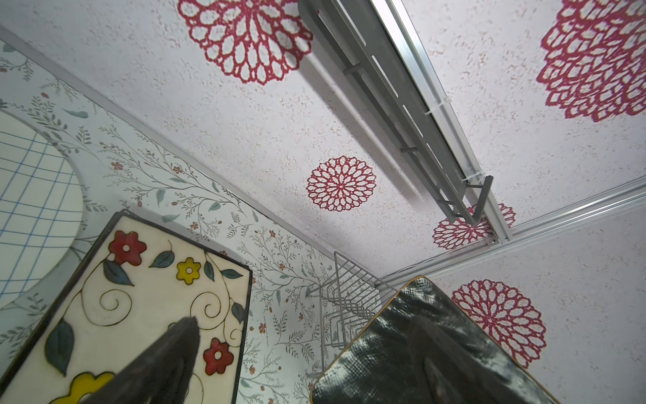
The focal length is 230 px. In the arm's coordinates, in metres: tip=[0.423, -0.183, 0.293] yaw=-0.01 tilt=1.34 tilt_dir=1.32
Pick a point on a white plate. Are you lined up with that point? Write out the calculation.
White plate: pixel (41, 197)
Where the gripper would land, going straight down: (100, 398)
Error right in the picture: about -0.153 m
Error up in the picture: about 0.164 m
Picture right, in the arm's axes = (cos(yaw), sin(yaw)) = (cos(-0.01), sin(-0.01)) = (1.000, -0.010)
Picture up, in the arm's axes = (-sin(yaw), cos(yaw)) = (0.010, 1.000)
Move = error right * picture right + error up * picture up = -0.153 * (1.000, -0.010) + 0.164 * (0.010, 1.000) = (-0.151, 0.166) m
Goal = tip + move = (0.423, -0.183) + (-0.151, 0.166) = (0.272, -0.017) m
Distance to move = sqrt((-0.151)^2 + 0.166^2) = 0.224 m
Lined up (within 0.02 m)? 0.224 >= 0.02, so no
